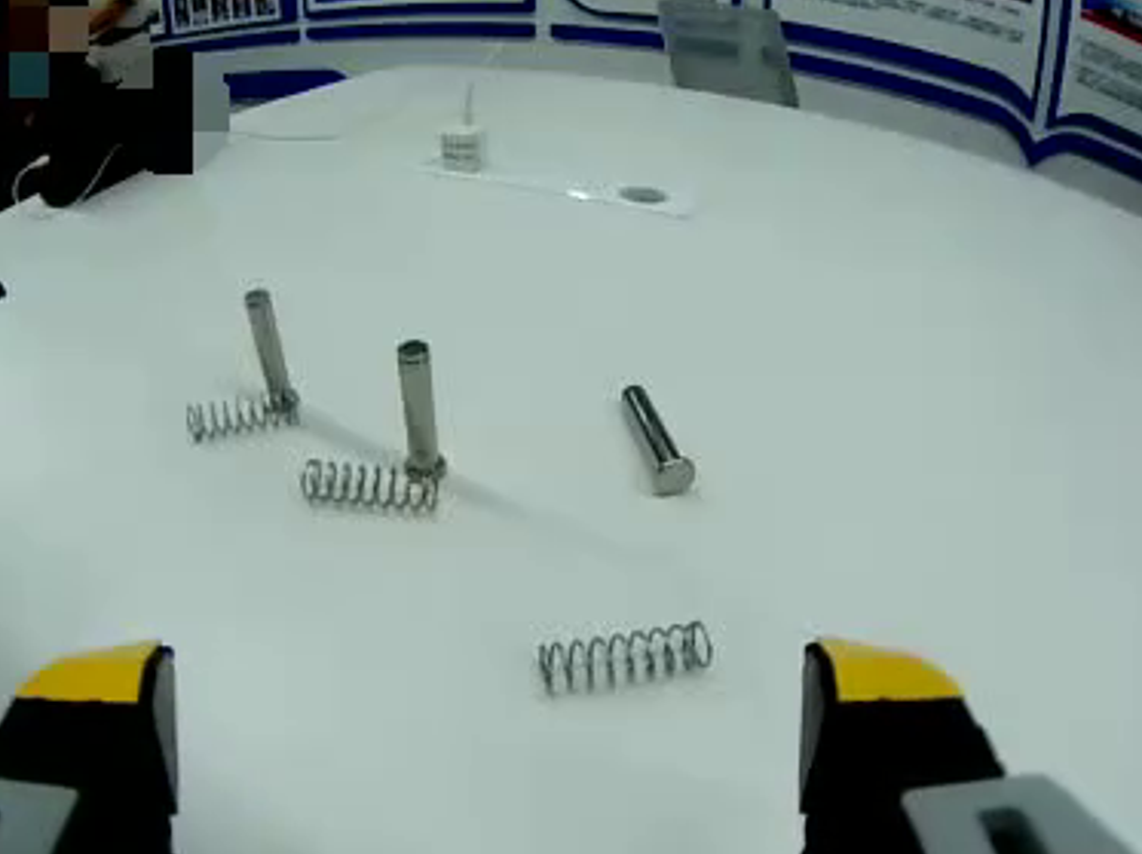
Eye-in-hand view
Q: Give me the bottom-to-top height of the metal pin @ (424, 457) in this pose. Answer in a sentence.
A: The metal pin @ (424, 457) rises 5.5 cm from the table.
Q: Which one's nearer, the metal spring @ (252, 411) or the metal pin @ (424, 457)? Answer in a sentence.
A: Looking at the metal spring @ (252, 411) and the metal pin @ (424, 457), what sits nearer the lens is the metal pin.
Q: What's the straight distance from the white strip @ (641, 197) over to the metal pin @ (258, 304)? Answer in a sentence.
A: Between the white strip @ (641, 197) and the metal pin @ (258, 304), the distance is 35.7 cm.
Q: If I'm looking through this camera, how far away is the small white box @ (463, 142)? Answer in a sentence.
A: The scene depth at the small white box @ (463, 142) is 55.5 cm.
